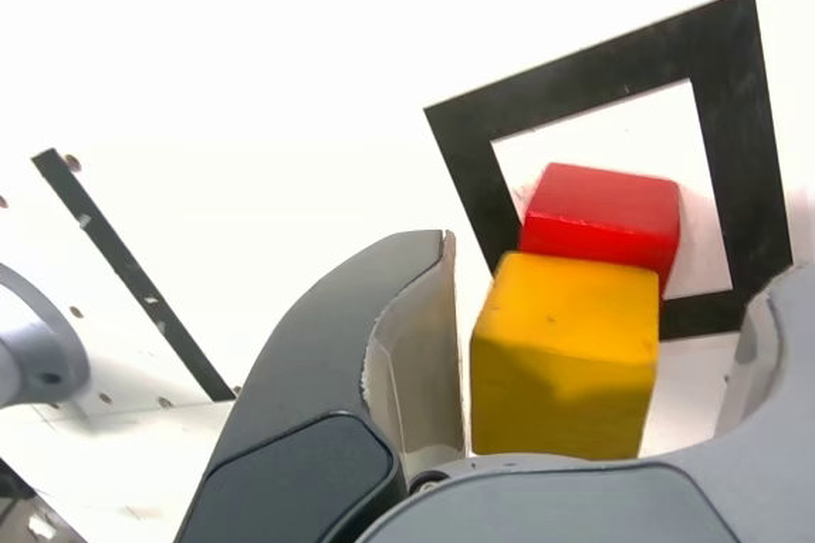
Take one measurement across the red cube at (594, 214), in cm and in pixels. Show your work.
Physical span ≈ 4.1 cm
Edge pixels: (531, 195), (678, 241)
Span in the image = sqrt((678 - 531)^2 + (241 - 195)^2) = 154 px
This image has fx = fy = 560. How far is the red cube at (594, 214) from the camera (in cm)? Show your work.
Distance = focal length * physical span / span in the image = 560 * 4.1 / 154 = 14.9 cm
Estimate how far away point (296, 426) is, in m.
0.073
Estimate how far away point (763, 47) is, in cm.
14.5
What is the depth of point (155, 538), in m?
0.444
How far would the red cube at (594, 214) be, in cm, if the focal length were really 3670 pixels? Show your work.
Distance = focal length * physical span / span in the image = 3670 * 4.1 / 154 = 97.7 cm
